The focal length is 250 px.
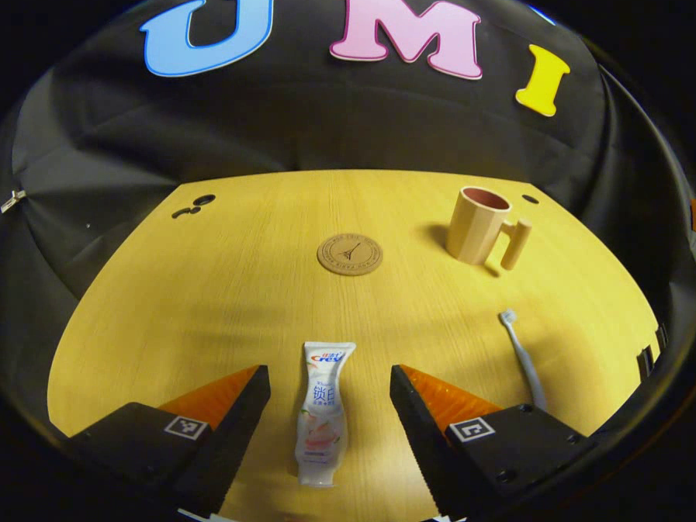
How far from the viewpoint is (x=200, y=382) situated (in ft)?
0.58

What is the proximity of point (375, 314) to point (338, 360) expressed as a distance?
74mm

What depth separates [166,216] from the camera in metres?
0.41

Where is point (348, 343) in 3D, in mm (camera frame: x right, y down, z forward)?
(1, 88, 221)

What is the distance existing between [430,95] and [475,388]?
24.47 inches

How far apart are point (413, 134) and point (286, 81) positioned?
0.33 metres

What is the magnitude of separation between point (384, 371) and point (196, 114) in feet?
2.06

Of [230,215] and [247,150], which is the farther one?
[247,150]

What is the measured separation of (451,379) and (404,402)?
0.11m

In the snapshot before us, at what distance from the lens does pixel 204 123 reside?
0.41 metres

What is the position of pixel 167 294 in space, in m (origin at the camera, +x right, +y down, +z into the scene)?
(-0.231, 0.049, 0.256)

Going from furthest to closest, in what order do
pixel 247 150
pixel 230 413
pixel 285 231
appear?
pixel 247 150
pixel 285 231
pixel 230 413

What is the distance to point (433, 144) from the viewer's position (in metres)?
0.54

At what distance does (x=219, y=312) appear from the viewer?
24.5cm

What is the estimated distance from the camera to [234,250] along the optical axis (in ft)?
1.09

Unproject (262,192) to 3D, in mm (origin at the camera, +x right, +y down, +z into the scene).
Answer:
(-180, -166, 489)

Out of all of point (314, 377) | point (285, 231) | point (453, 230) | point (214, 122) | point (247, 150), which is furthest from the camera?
point (247, 150)

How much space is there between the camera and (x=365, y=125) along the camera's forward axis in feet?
1.63

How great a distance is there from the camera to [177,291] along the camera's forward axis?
261 millimetres

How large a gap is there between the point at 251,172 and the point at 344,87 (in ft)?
1.08

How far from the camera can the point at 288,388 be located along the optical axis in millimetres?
184

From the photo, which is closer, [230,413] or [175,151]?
[230,413]

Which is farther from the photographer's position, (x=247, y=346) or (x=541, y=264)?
(x=541, y=264)
